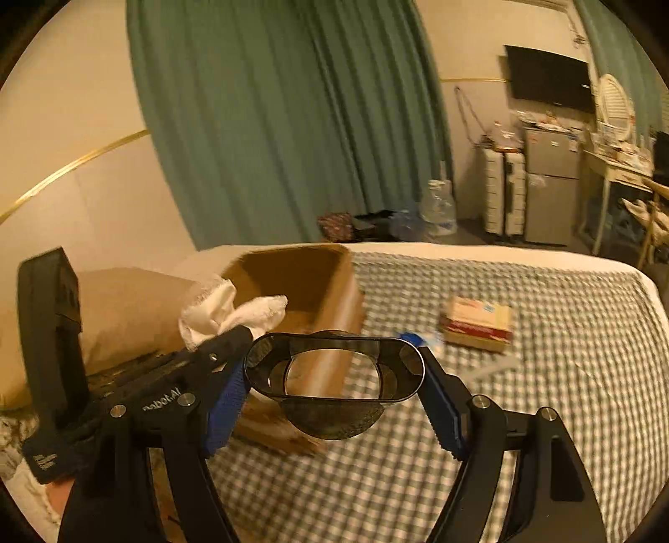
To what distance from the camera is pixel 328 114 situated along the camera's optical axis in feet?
5.89

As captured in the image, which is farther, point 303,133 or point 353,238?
point 353,238

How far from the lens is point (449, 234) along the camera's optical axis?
1.54 meters

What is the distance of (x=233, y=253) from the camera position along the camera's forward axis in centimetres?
83.1

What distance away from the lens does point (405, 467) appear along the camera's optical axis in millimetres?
235

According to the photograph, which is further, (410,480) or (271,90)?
(271,90)

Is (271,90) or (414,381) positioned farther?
(271,90)

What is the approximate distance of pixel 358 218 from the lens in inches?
89.08

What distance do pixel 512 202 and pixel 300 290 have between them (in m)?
1.54

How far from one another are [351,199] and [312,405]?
2.25 meters

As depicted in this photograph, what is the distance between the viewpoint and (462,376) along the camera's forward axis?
0.31 m

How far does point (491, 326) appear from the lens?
32.3cm

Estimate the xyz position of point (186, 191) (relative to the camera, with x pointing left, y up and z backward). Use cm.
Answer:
(61.8, 36.9, -90.4)

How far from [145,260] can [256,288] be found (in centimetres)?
56.5

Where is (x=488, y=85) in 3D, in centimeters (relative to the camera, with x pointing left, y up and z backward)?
(-109.6, 138.3, -117.8)

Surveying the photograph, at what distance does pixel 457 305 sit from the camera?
367 mm

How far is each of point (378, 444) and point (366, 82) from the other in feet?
7.27

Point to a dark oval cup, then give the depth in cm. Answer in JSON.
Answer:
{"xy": [335, 376], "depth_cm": 30.2}
